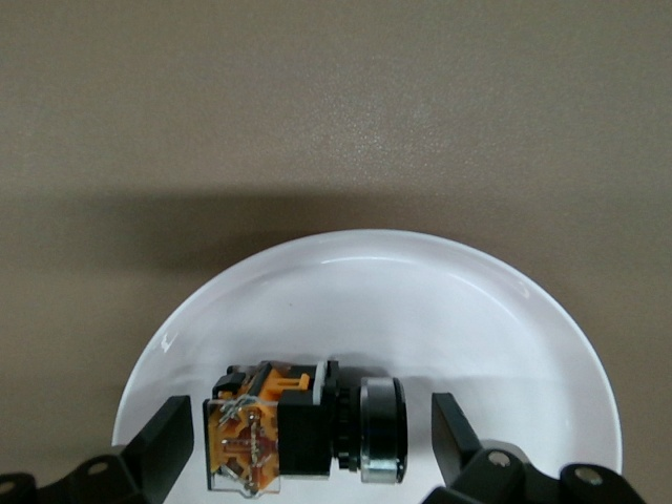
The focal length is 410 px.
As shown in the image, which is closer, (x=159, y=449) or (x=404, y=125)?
(x=159, y=449)

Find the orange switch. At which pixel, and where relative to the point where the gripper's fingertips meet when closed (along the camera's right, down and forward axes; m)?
(305, 425), offset (0.000, -0.003, -0.031)

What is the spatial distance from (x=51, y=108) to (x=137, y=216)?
47 millimetres

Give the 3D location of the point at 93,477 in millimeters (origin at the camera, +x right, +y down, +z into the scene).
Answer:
(-60, 55, 100)

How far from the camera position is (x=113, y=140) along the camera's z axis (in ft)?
0.47

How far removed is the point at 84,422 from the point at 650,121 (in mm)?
247

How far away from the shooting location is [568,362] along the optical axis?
15.1cm

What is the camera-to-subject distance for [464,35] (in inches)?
5.55

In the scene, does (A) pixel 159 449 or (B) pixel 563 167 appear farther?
(B) pixel 563 167

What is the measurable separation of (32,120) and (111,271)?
2.34 inches

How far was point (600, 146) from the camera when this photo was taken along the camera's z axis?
0.15 meters

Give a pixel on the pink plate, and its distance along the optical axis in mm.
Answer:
[419, 273], 149 mm

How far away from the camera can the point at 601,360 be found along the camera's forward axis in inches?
6.45

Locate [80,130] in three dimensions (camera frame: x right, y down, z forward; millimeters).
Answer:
(-92, -44, 143)

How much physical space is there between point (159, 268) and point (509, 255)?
0.438 feet

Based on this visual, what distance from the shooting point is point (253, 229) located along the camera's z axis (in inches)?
5.98

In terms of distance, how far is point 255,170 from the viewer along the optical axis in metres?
0.15

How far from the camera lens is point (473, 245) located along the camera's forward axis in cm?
15.5
